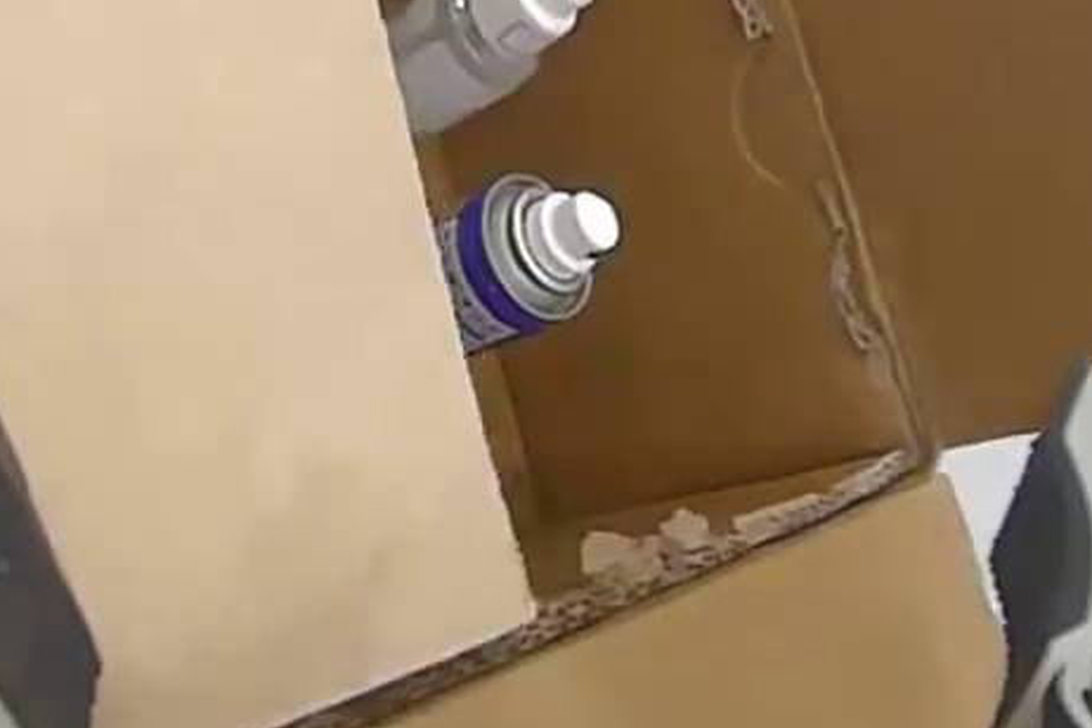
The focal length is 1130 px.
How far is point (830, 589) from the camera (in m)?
0.269
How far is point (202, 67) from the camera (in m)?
0.179
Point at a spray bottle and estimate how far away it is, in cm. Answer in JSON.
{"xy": [507, 8], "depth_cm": 31.8}
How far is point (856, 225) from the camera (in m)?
0.357
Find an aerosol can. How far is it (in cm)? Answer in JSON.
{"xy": [518, 256], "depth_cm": 30.7}
